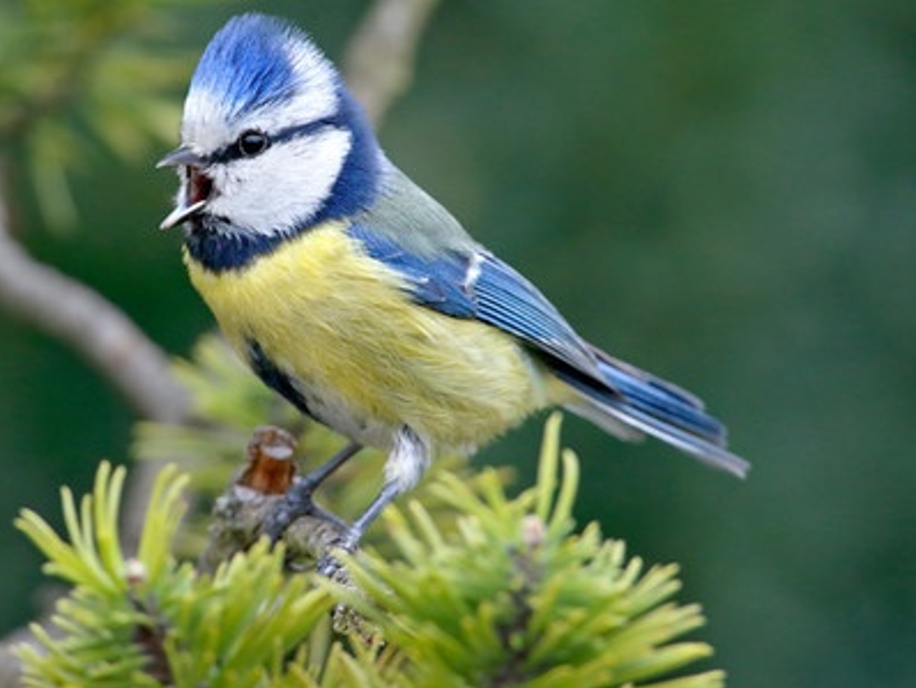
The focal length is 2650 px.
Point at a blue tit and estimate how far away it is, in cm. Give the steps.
Location: (376, 277)
Edge pixels: (182, 116), (739, 475)
Span in the image = √((739 - 182)² + (475 - 116)²) = 663 px
Actual span ≈ 10.3 cm
Depth = focal length · actual span / span in the image = 2650 · 10.3 / 663 = 41.2 cm
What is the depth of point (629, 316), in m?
0.53
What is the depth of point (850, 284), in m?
0.53
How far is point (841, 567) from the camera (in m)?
0.52
